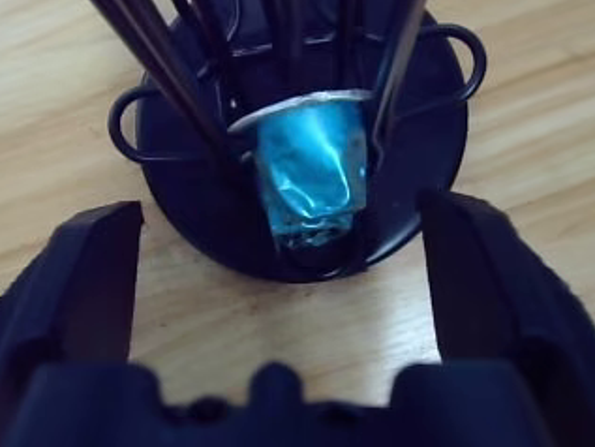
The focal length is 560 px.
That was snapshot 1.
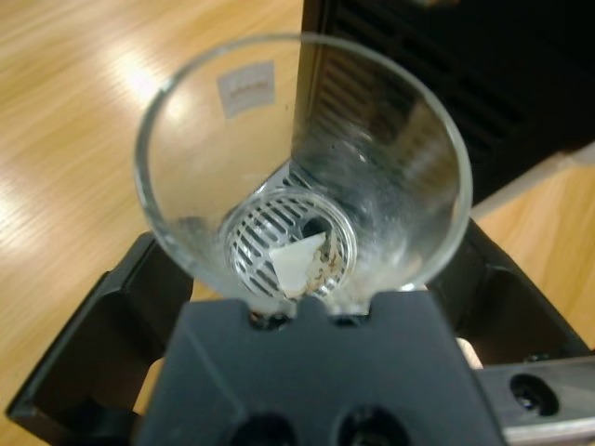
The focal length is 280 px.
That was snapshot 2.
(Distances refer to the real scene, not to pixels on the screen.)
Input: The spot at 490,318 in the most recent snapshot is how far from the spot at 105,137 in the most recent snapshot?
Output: approx 8.8 in
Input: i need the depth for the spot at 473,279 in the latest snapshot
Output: Roughly 3.1 in.
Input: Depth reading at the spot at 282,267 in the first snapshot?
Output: Estimated at 7.1 in.
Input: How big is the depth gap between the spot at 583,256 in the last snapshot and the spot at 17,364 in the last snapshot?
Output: 2.5 in.
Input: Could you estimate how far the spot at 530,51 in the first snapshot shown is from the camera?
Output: The depth is 7.6 in.
